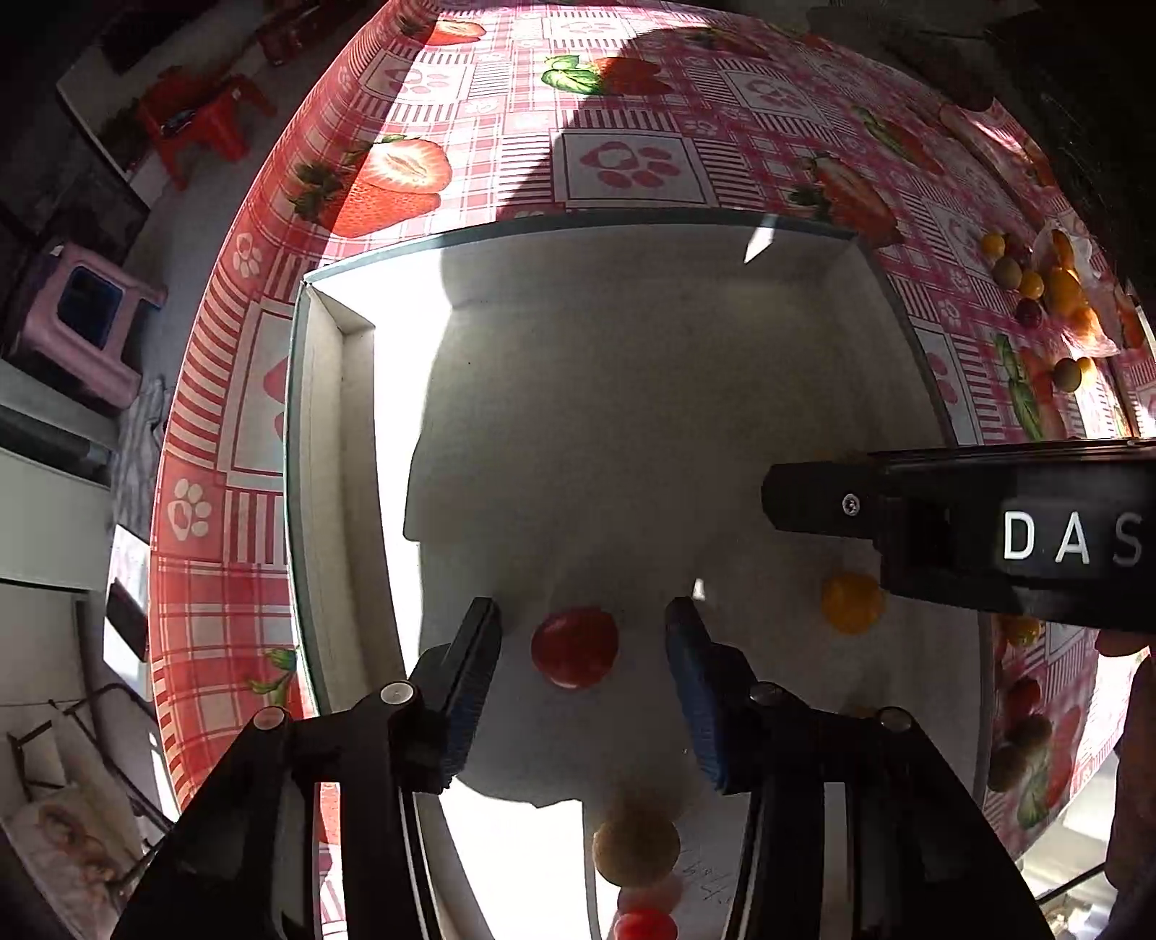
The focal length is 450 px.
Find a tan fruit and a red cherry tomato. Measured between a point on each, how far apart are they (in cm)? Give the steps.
Tan fruit: at (636, 843), depth ≈ 9.9 cm
Red cherry tomato: at (575, 648), depth ≈ 11.1 cm
Offset across the image ≈ 6.3 cm
Depth offset = 11.1 − 9.9 = 1.2 cm
Distance = √(offset across the image² + depth offset²) = √(6.3² + 1.2²) = 6.4 cm
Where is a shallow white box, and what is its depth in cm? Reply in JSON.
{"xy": [333, 463], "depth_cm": 12.8}
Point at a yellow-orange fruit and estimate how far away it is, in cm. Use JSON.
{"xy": [853, 602], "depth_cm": 11.9}
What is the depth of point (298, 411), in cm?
10.7
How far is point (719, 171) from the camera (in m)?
0.178
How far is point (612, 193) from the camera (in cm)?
17.0
